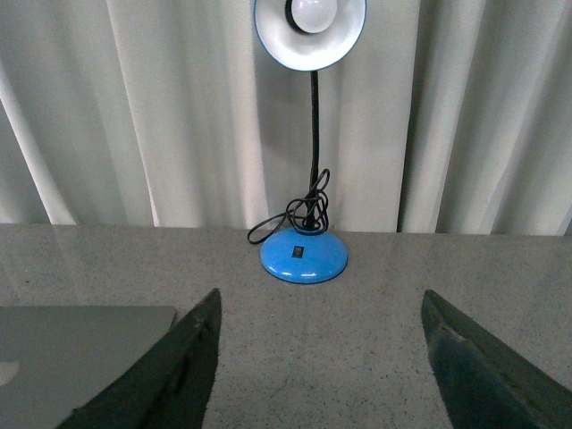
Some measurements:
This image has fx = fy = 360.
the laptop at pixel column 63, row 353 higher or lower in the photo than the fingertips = lower
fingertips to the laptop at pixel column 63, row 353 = 16.4in
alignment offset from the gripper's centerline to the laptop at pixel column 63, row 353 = left 10.3in / down 10.3in
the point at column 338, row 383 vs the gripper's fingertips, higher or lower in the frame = lower
